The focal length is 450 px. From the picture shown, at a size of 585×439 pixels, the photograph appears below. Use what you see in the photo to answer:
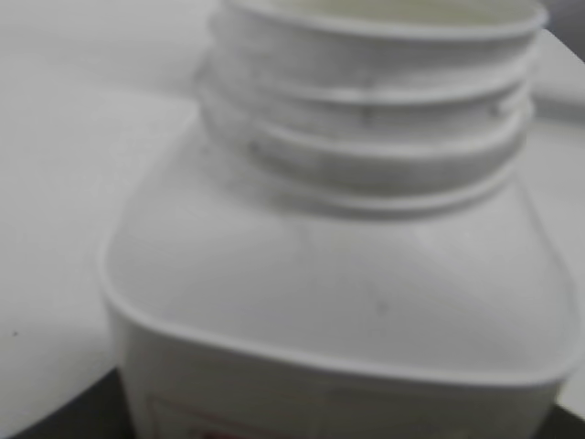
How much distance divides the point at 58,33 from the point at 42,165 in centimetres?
13.7

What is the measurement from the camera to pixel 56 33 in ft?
1.050

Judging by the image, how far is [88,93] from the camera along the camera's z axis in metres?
0.282

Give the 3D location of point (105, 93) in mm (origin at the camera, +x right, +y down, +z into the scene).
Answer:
(-120, -71, 285)

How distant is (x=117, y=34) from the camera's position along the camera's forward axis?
335mm

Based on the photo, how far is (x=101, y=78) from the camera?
0.296 meters

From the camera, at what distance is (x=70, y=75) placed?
0.291m

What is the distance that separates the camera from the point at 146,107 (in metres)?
0.283

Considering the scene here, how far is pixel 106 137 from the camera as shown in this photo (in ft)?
0.845

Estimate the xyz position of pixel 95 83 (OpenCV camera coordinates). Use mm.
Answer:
(-128, -79, 291)

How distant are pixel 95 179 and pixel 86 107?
6.5 cm

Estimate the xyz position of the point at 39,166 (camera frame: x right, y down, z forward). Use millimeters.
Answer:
(-132, -21, 234)

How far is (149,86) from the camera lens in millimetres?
299

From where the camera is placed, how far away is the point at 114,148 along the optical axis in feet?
0.828

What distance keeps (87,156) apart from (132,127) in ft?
0.113
